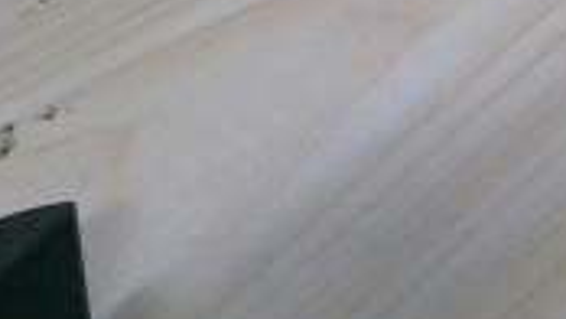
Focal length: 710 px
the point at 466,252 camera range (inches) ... 4.1
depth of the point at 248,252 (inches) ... 4.2
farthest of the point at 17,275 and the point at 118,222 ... point at 118,222
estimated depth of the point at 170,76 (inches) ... 4.9
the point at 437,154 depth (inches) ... 4.4
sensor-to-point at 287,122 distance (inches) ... 4.6
